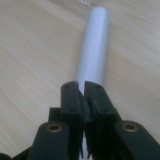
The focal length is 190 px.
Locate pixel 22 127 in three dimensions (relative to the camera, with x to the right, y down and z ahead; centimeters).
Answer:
(-5.0, 4.1, 15.9)

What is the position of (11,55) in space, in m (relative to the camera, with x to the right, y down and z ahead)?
(-0.076, -0.027, 0.205)

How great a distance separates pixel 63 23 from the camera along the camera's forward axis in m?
0.239

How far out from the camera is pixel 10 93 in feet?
0.579

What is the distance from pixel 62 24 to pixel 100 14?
5.1 cm

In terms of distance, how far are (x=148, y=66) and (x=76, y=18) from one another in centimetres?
10.6

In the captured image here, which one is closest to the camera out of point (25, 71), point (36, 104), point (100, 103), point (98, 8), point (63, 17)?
point (100, 103)

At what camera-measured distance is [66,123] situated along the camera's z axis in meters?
0.075

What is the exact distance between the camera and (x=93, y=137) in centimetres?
7.7

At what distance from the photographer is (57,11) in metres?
0.252

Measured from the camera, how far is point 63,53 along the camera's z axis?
209mm

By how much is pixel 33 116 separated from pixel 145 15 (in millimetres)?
191

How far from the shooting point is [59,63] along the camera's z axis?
201 millimetres

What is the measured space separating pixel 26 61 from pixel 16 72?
17 millimetres

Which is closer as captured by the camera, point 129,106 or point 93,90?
point 93,90

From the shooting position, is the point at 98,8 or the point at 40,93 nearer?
the point at 40,93

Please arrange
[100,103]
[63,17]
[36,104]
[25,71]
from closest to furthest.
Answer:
[100,103] < [36,104] < [25,71] < [63,17]

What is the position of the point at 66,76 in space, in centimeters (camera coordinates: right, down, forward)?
(-1.4, -0.3, 19.2)

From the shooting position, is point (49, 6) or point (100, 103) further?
point (49, 6)

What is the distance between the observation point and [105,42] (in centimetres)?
19.8

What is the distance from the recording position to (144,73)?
0.198 m

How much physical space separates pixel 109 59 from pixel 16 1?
0.160 meters

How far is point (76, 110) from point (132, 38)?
0.174 meters
